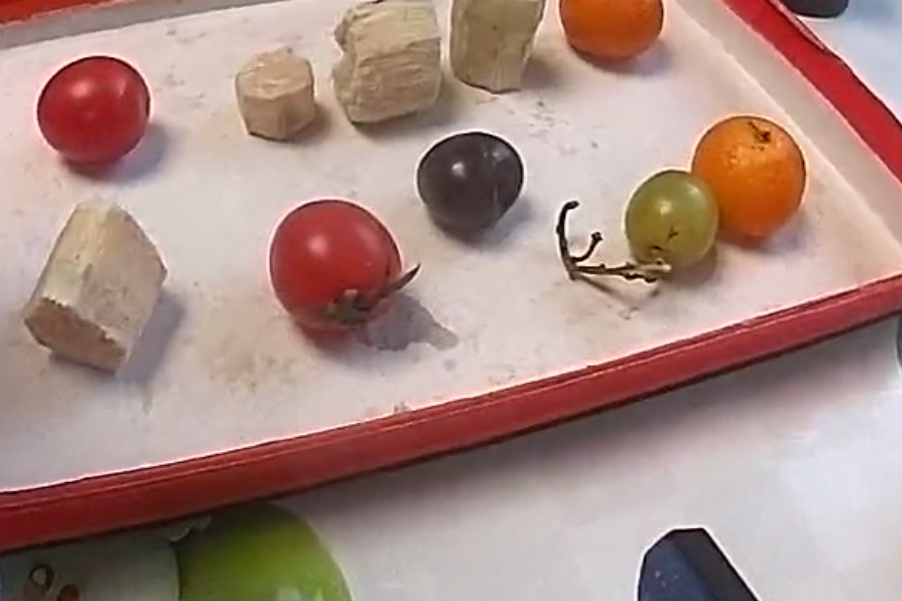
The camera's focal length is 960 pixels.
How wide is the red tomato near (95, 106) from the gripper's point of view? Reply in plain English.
Approximately 3.2 centimeters.
